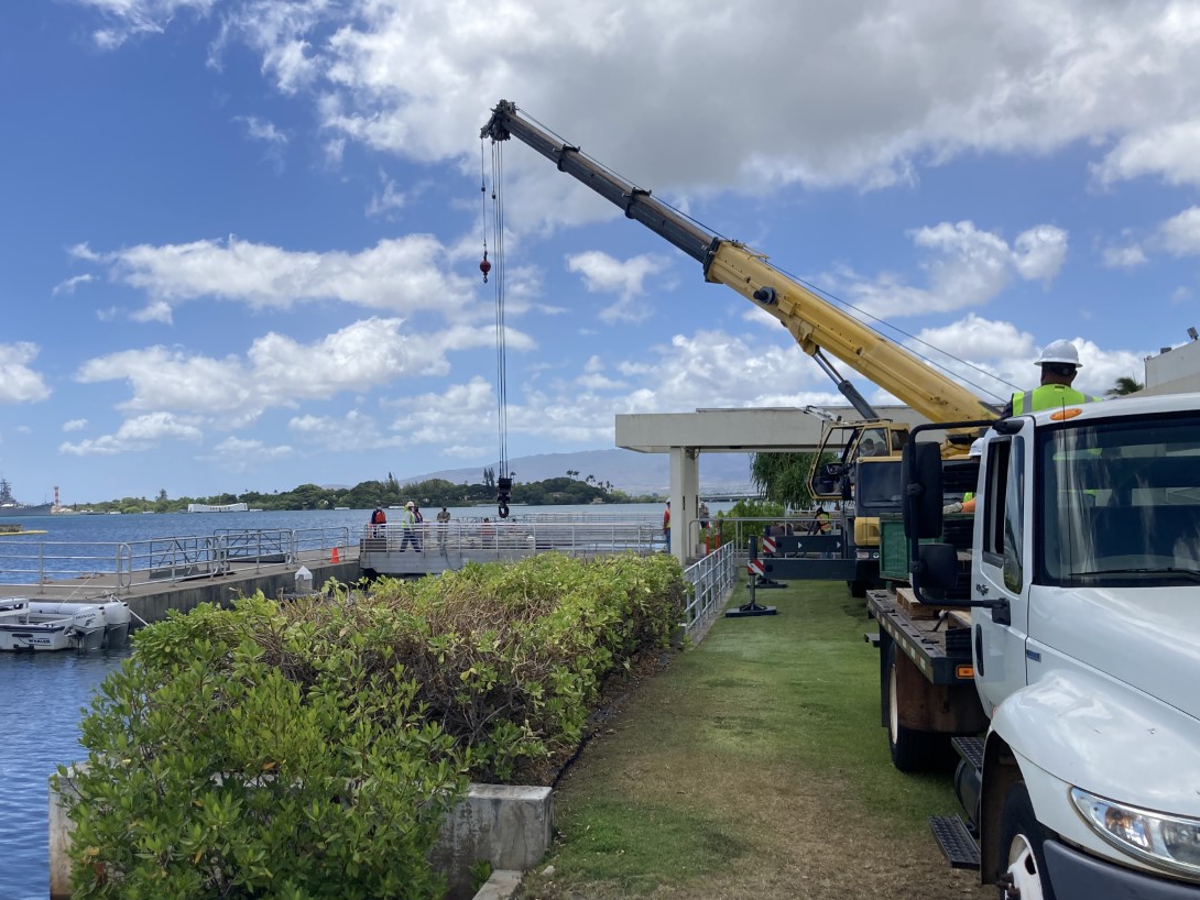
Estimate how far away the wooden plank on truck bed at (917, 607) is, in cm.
700.8
